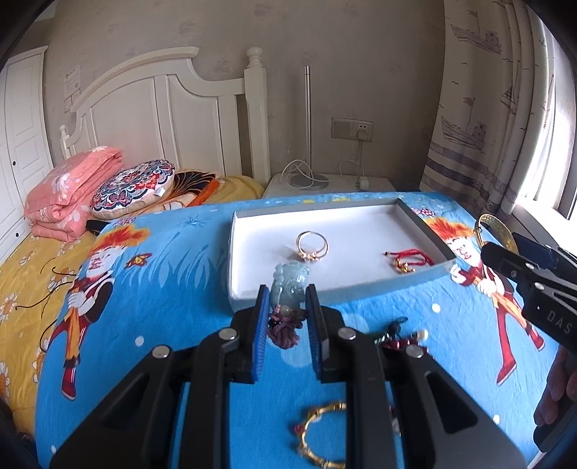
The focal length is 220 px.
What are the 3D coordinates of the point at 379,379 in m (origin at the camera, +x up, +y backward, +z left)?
(-0.039, -0.049, -0.025)

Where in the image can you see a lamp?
(309, 180)

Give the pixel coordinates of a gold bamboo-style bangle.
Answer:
(319, 433)

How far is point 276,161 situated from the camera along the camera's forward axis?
0.923m

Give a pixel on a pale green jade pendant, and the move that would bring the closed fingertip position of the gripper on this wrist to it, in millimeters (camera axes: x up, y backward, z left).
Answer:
[290,283], offset (9, 8, -2)

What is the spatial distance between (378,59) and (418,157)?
0.465 m

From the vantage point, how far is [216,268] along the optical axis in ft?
0.904

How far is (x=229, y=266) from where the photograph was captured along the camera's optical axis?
233 mm

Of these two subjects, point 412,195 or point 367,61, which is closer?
point 412,195

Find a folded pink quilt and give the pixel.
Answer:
[68,194]

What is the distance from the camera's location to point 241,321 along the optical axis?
8.5 centimetres

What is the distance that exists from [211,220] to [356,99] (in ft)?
2.481

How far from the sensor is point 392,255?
0.936 ft

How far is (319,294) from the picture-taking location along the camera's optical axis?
212 mm

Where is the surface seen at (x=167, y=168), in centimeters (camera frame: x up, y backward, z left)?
(25.1, -69.7, 43.7)

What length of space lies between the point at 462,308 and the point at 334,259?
0.616ft

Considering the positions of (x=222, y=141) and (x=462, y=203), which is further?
(x=222, y=141)

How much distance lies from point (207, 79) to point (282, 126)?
0.395 m

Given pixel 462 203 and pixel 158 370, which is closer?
pixel 158 370

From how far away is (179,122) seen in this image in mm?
805

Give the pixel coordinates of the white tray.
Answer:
(252, 288)

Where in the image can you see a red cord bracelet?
(409, 261)

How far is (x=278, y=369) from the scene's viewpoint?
0.566 ft
